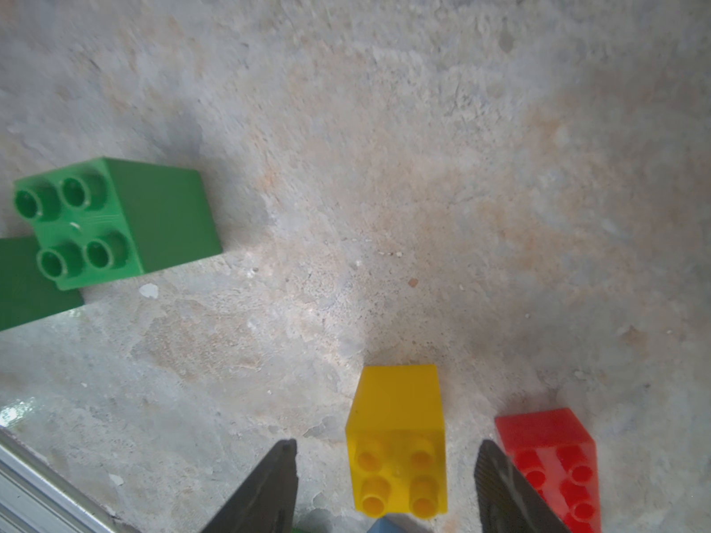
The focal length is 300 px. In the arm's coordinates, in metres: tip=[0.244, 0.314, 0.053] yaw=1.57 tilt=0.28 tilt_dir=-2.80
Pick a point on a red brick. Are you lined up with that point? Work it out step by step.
Red brick: at (550, 461)
Spot straight below the gripper: (386, 451)
Gap right in the picture ~ 0.061 m
Gap up in the picture ~ -0.016 m
Picture right, in the arm's axes = (cos(yaw), sin(yaw)) = (cos(1.57), sin(1.57)) = (0.001, 1.000)
Picture up, in the arm's axes = (-sin(yaw), cos(yaw)) = (-1.000, 0.001)
Move = gap right * picture right + gap up * picture up = 0.061 * (0.001, 1.000) + (-0.016) * (-1.000, 0.001) = (0.016, 0.061) m
New position = tip + move = (0.244, 0.314) + (0.016, 0.061) = (0.260, 0.375) m
Length of the move = sqrt(0.016**2 + 0.061**2) = 0.063 m
Lined up (within 0.02 m)? 0.063 >= 0.02, so no
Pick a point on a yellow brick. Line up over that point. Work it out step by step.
Yellow brick: at (396, 439)
Spot straight below the gripper: (386, 451)
Gap right in the picture ~ 0.003 m
Gap up in the picture ~ 0.006 m
Picture right, in the arm's axes = (cos(yaw), sin(yaw)) = (cos(1.57), sin(1.57)) = (0.001, 1.000)
Picture up, in the arm's axes = (-sin(yaw), cos(yaw)) = (-1.000, 0.001)
Move = gap right * picture right + gap up * picture up = 0.003 * (0.001, 1.000) + 0.006 * (-1.000, 0.001) = (-0.006, 0.003) m
New position = tip + move = (0.244, 0.314) + (-0.006, 0.003) = (0.238, 0.317) m
Length of the move = sqrt((-0.006)**2 + 0.003**2) = 0.007 m
Lined up before the move (within 0.02 m)? 0.007 < 0.02, so yes
